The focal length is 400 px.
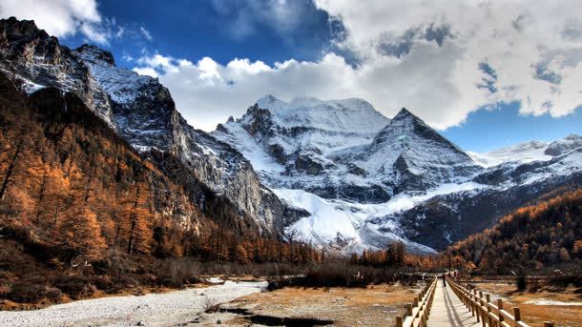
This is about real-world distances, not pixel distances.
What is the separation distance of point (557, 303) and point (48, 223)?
67.8 meters

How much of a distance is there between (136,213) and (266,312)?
165 ft

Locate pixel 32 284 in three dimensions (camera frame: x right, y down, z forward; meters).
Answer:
(-24.45, 11.48, 37.69)

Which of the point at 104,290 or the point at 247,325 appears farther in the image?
the point at 104,290

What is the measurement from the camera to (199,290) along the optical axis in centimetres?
6212

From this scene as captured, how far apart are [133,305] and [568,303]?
43.1 meters

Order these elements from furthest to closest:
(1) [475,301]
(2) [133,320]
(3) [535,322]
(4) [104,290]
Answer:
(4) [104,290] → (2) [133,320] → (3) [535,322] → (1) [475,301]

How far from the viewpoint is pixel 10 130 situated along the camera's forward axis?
249 ft

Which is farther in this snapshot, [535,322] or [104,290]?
[104,290]

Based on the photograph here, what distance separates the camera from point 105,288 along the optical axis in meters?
48.2

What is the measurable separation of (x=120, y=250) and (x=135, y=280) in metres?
18.5

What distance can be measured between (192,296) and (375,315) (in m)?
27.5

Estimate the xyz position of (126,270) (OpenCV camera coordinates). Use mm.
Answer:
(-25322, 16441, 61219)

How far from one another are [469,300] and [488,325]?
8.76m

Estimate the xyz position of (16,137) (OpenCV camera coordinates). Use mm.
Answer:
(-43668, -4101, 63344)

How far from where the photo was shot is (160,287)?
5959cm

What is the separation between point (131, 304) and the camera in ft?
132

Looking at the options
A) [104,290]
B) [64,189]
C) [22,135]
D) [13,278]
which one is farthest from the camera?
[64,189]

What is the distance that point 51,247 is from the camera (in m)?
49.9

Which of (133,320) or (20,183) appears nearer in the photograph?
(133,320)

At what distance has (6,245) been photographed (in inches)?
1746

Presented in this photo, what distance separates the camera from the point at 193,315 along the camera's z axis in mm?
35062

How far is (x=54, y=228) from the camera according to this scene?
57531 millimetres
